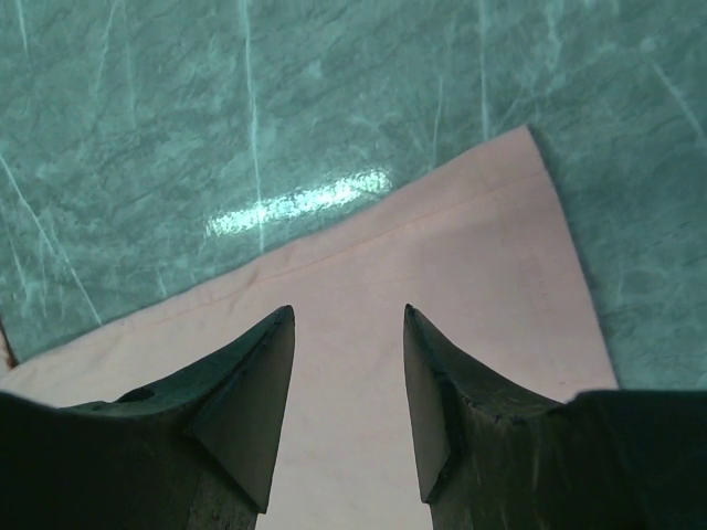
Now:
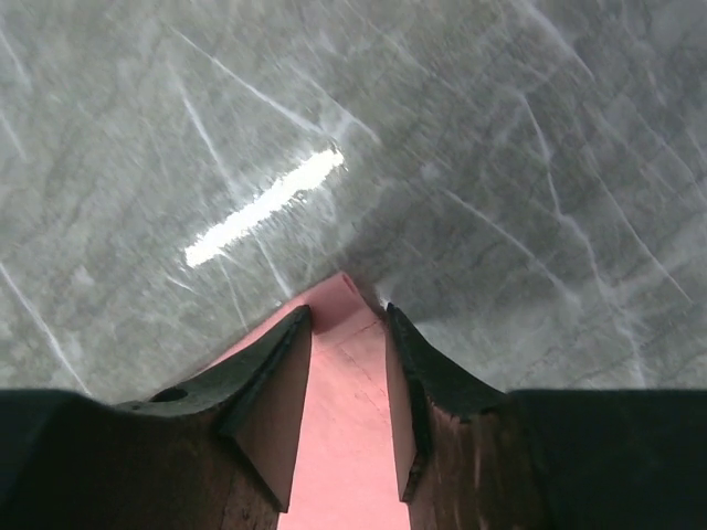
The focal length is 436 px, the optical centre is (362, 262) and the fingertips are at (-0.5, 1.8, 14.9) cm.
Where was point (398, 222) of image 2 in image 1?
[604, 80]
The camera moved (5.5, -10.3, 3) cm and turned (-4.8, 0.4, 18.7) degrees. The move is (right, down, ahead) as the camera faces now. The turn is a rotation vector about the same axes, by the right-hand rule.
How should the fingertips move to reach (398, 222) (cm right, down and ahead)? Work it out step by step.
Match in image 1: (604, 80)
Lens distortion: small
With the camera's turn undone = (604, 80) rotated by (4.8, -0.4, -18.7) degrees = (531, -35)
Disparity in y = -35 − 222 = -257 px
Pixels from centre = -35 − 262 = -297 px
Depth = (focal length × move down − pixels from centre × move ahead) / disparity = (436 × (-10.3) − (-297) × 3) / (-257) = (-4490.8 − (-891)) / (-257) = -3599.8 / (-257) = 14.0 cm
Right of the camera = (x − centre x) × depth / focal length = (398 − 362) × 14.0 / 436 = 1.2 cm
Down from the camera = (y − centre y) × depth / focal length = (222 − 262) × 14.0 / 436 = -1.3 cm
Offset = (right, down, depth) − fingertips = (1.2, -1.3, 14.0) − (-0.5, 1.8, 14.9) = (1.7, -3.1, -0.9) cm
Between the fingers? no
